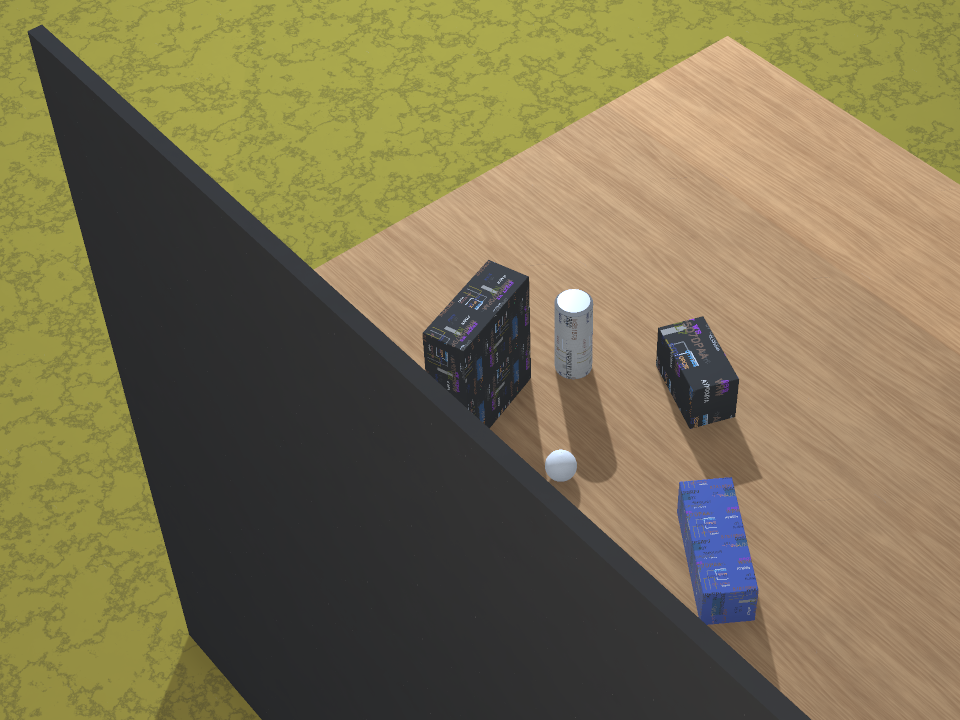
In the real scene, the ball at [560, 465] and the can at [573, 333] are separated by 0.6 ft, point to point.
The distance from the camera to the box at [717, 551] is 7.3 ft.
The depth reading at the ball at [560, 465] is 7.8 ft.
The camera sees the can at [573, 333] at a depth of 8.0 ft.
